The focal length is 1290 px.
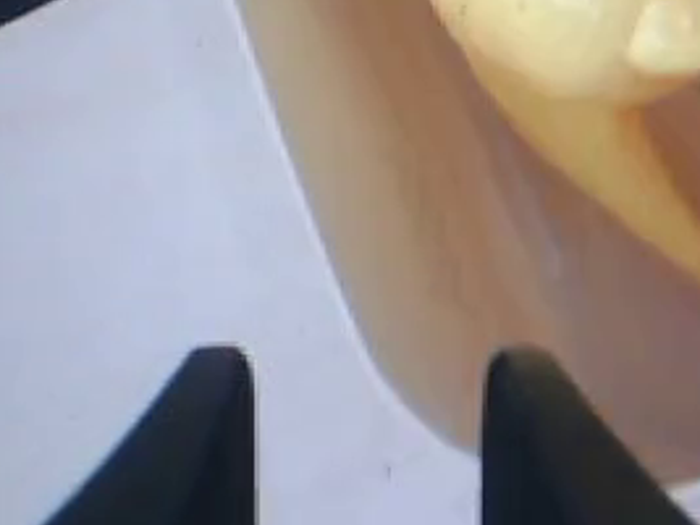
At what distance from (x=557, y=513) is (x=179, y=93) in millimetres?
387

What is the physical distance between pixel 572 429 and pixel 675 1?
0.19 m

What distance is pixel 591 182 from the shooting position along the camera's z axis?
13.32 inches

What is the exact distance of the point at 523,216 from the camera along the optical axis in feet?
1.31

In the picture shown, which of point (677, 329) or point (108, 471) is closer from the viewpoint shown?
point (108, 471)

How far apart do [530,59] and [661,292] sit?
0.11 m

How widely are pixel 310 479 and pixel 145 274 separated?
9.4cm

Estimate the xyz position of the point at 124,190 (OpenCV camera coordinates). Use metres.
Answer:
(-0.080, -0.026, 0.460)

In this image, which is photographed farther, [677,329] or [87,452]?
[87,452]

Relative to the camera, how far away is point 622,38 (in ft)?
0.92

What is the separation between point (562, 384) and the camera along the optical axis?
0.11 metres

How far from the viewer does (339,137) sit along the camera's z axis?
0.965ft

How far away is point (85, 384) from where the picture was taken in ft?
1.46

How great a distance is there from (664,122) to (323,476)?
15.1 centimetres

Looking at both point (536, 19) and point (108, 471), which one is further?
point (536, 19)

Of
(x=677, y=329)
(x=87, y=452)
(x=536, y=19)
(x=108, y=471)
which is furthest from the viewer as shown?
(x=87, y=452)

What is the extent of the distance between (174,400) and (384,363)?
0.15m

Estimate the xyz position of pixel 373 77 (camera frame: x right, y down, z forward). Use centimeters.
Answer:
(0.6, -4.7, 33.0)

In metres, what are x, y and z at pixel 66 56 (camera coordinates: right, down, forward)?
(-0.107, -0.078, 0.485)

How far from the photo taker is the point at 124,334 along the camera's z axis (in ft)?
1.46

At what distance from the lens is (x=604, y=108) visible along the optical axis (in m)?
0.31

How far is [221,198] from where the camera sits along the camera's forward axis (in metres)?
0.44

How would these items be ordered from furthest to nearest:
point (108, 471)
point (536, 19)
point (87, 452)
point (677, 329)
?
point (87, 452) > point (677, 329) > point (536, 19) > point (108, 471)
